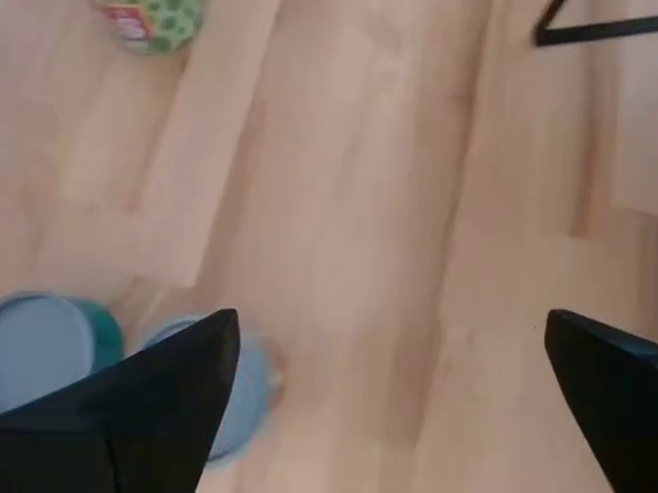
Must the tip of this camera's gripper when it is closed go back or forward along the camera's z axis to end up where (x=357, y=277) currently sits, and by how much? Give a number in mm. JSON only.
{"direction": "forward", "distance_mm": 150}

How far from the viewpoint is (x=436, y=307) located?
25.3 cm

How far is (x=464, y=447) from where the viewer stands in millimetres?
237

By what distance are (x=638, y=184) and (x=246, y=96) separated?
25.3cm

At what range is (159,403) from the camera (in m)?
0.072

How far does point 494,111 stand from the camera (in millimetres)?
278

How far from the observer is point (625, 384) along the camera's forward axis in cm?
7.5

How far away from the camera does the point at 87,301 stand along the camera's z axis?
9.82 inches

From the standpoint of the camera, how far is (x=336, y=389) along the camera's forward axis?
0.804ft

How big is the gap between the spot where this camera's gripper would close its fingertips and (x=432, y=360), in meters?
0.152

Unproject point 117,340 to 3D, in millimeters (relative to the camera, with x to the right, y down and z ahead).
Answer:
(-114, 51, 246)

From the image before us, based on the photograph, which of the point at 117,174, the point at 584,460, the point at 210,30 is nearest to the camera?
the point at 584,460

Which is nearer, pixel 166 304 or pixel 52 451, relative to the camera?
pixel 52 451

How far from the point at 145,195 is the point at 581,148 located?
0.271 m

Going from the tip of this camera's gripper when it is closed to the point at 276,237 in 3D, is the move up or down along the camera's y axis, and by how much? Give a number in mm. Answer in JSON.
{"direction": "up", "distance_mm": 24}

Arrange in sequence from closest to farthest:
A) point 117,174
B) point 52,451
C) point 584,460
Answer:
point 52,451 → point 584,460 → point 117,174

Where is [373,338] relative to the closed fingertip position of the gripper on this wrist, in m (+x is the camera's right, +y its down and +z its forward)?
(0.008, 0.033, 0.142)

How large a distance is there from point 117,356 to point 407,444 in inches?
6.42

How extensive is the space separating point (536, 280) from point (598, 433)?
0.186 metres

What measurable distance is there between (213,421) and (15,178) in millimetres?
257

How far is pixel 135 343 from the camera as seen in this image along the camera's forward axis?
25.3 cm

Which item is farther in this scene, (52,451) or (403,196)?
(403,196)

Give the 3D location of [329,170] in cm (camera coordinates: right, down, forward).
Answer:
(0.1, -4.6, 27.2)

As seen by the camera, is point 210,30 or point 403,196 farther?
point 210,30

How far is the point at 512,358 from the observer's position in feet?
0.808

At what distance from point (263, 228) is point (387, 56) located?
13.8cm

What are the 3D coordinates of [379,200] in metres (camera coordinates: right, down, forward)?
(0.031, -0.028, 0.268)
